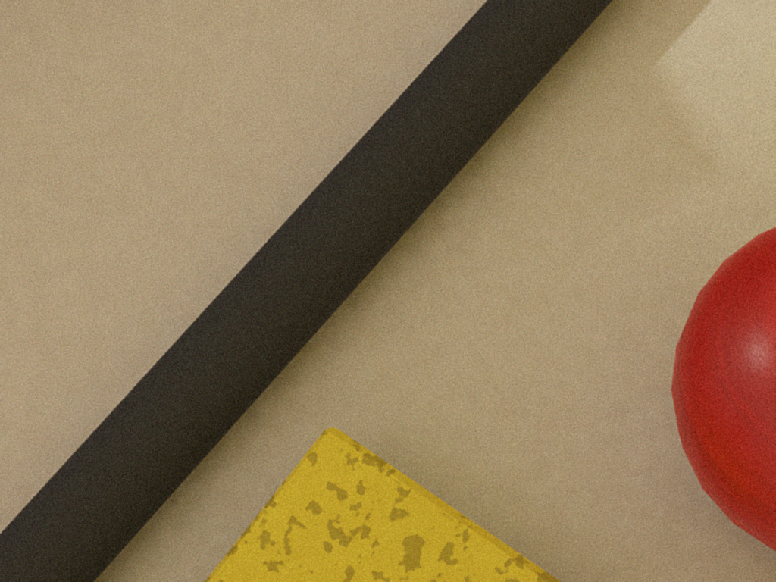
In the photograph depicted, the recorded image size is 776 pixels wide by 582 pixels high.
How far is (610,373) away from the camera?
0.403 metres

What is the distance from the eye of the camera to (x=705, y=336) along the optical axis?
33.7 cm

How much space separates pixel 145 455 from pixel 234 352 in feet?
0.108

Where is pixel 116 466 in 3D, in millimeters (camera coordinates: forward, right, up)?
(397, -65, -42)

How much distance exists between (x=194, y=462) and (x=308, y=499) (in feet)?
0.131

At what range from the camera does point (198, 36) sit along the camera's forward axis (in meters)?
0.484

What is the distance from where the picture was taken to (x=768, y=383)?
1.053 ft

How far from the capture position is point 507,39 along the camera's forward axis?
42.5 centimetres

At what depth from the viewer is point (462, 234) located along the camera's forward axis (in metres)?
0.431

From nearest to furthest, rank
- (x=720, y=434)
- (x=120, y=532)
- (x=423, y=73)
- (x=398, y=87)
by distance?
1. (x=720, y=434)
2. (x=120, y=532)
3. (x=423, y=73)
4. (x=398, y=87)

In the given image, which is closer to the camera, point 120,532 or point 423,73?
point 120,532

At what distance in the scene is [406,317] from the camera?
1.391 ft

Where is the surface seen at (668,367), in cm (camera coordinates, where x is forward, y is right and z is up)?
(40.0, 6.8, -1.9)

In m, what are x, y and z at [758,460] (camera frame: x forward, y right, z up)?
(0.324, 0.073, -0.033)

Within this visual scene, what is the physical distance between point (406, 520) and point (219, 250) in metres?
0.110

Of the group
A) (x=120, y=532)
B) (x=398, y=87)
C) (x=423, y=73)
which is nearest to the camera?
(x=120, y=532)

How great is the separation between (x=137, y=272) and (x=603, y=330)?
5.11 inches

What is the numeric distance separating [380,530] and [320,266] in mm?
73

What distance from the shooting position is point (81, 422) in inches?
17.10

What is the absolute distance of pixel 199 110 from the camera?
18.56 inches

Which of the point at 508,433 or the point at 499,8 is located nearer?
the point at 508,433

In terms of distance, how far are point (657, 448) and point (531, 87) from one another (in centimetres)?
10.4
